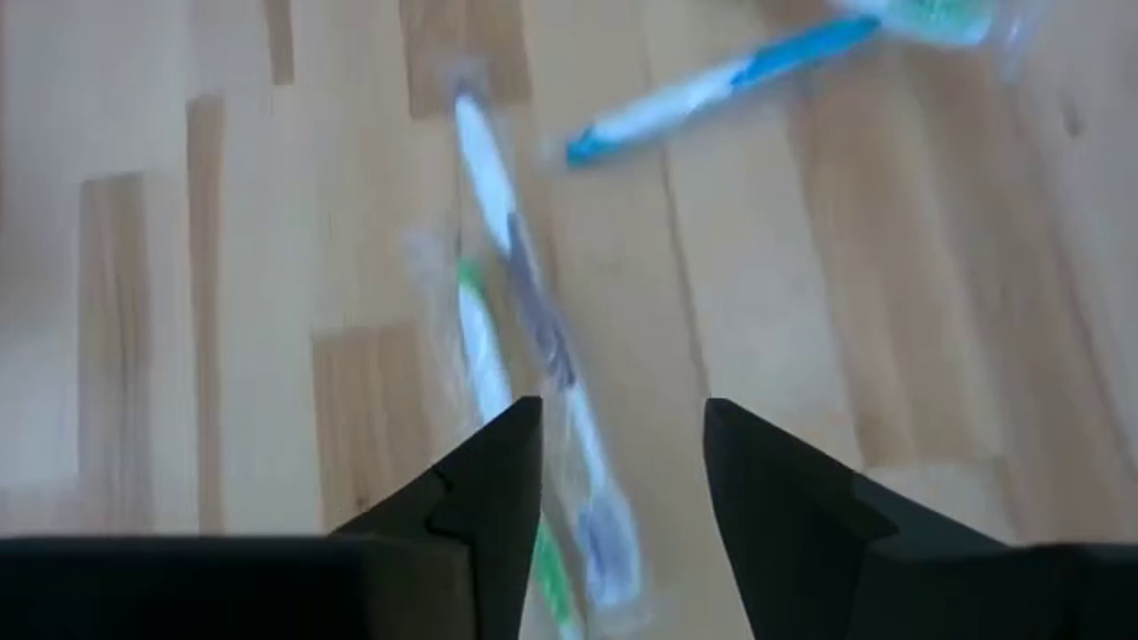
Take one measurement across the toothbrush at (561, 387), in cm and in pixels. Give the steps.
Physical size ~ 17.6 cm
Endpoints: (483, 111), (624, 606)
Size in pixels = sqrt((624 - 483)**2 + (606 - 111)**2) = 515 px
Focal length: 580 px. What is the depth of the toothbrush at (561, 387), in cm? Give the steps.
Depth = focal length * physical size / size in pixels = 580 * 17.6 / 515 = 19.8 cm
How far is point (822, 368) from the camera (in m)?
0.187
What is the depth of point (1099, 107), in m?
0.195
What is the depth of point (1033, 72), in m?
0.199
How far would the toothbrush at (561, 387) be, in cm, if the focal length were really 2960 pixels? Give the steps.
Depth = focal length * physical size / size in pixels = 2960 * 17.6 / 515 = 101.2 cm
